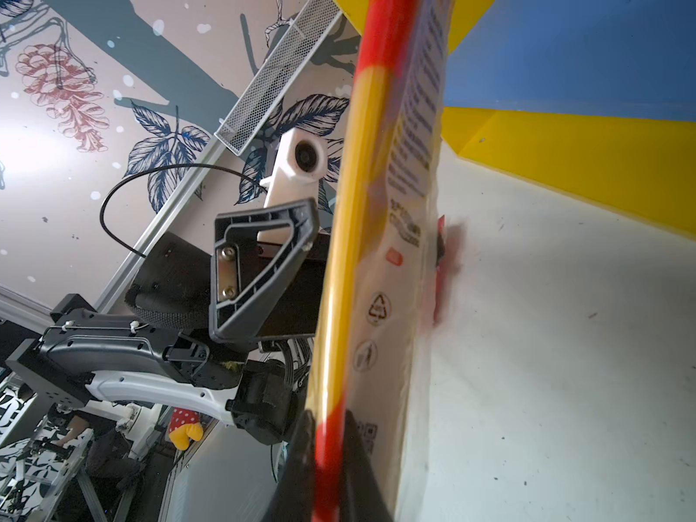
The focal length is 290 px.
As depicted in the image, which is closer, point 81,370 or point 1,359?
point 81,370

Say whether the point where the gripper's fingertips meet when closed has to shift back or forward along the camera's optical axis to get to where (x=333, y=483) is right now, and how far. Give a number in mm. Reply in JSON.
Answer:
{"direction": "back", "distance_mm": 24}

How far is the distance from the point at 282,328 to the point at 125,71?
0.601 meters

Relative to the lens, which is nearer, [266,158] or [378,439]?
[378,439]

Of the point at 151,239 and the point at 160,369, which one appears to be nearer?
the point at 160,369

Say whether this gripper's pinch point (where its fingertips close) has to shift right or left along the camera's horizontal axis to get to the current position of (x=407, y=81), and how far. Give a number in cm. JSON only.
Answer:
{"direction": "right", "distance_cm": 2.4}

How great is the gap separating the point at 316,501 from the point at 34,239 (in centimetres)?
74.5

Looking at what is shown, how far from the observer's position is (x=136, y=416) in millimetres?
1114

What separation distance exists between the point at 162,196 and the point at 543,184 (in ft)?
2.144

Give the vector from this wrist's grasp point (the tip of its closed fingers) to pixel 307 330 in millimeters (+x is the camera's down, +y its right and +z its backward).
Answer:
(-8, -18, -87)

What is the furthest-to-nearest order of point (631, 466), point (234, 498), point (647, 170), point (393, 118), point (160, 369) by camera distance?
point (234, 498) → point (647, 170) → point (160, 369) → point (631, 466) → point (393, 118)

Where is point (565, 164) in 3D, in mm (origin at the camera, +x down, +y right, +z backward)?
(-115, 272, -390)

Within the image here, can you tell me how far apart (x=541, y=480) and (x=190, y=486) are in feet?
2.401

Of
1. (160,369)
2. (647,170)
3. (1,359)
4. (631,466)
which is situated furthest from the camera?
(1,359)

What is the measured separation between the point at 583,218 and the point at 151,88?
2.283ft

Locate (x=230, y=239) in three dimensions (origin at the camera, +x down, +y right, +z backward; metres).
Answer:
(-0.011, -0.066, -0.158)

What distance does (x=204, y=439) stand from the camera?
73.3 centimetres

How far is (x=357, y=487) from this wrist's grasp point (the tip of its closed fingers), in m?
0.032

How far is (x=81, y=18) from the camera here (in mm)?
453

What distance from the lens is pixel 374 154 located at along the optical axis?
0.072 metres

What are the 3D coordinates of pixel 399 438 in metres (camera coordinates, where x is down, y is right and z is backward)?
(0.049, 0.015, -0.089)

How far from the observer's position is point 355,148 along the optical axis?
0.233ft

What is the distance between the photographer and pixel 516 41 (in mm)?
360

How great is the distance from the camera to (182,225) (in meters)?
0.596

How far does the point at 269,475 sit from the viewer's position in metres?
0.485

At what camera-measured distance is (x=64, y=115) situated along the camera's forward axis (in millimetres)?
480

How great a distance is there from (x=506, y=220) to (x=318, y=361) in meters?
0.418
